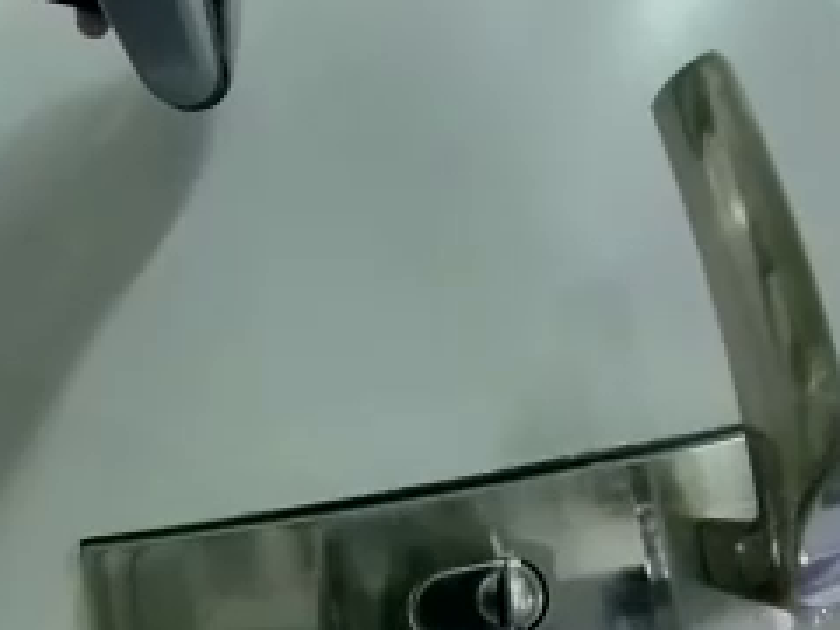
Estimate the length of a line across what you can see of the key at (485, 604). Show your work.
Real size ≈ 4.1 cm
Edges: (410, 628), (547, 585)
Apparent size = √((547 − 410)² + (628 − 585)²) = 144 px
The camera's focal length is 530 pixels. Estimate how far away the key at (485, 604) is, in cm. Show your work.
Depth = focal length × real size / apparent size = 530 × 4.1 / 144 = 15.1 cm
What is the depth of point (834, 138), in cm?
18.4
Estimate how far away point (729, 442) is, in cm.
15.6
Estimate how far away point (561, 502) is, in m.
0.15
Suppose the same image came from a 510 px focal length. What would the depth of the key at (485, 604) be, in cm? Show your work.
Depth = focal length × real size / apparent size = 510 × 4.1 / 144 = 14.5 cm
